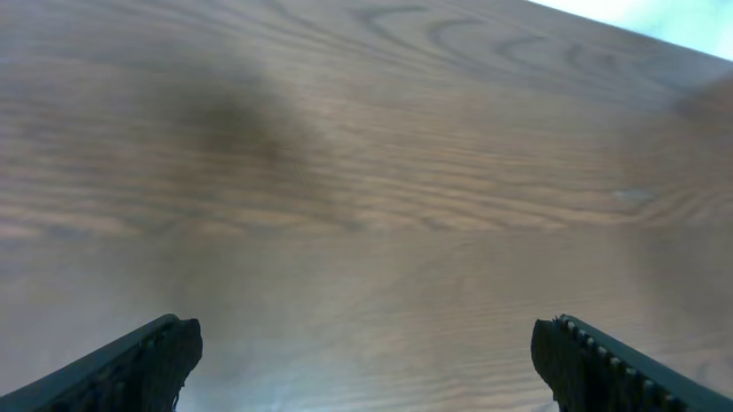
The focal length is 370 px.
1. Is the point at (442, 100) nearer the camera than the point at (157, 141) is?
no
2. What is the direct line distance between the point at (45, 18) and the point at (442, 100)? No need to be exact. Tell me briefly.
I'd say 371 millimetres.
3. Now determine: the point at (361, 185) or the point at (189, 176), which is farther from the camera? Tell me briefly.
The point at (361, 185) is further away.
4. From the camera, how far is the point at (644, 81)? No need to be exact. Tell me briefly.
It's about 615 millimetres away.
